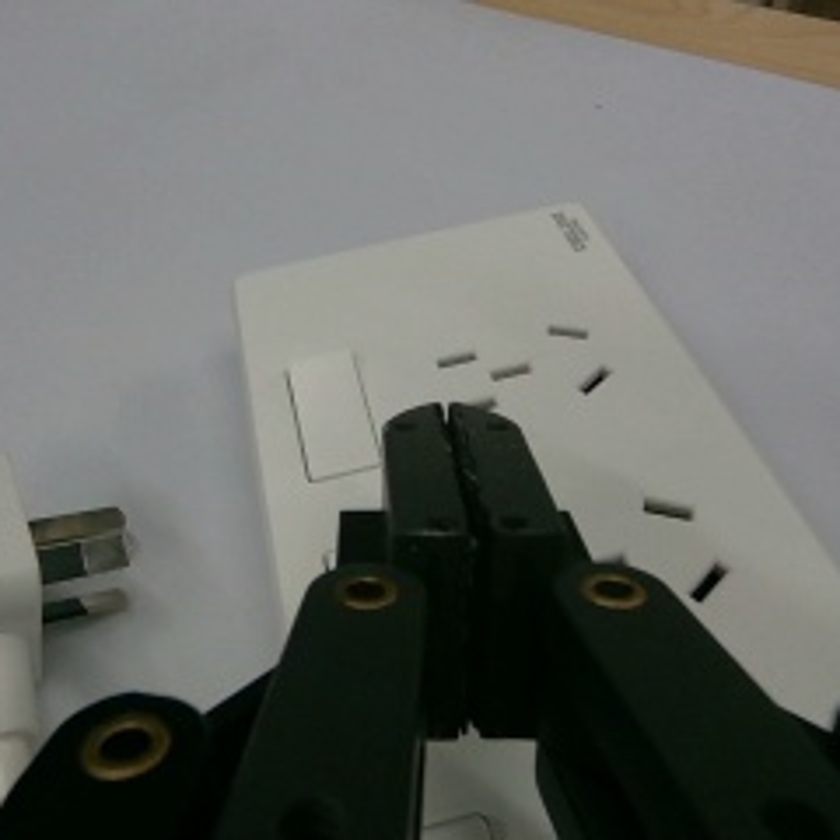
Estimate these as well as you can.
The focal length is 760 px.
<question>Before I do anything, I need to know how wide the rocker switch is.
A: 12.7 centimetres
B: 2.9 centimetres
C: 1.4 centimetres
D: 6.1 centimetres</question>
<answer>C: 1.4 centimetres</answer>
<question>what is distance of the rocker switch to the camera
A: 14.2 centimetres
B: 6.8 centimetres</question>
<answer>A: 14.2 centimetres</answer>
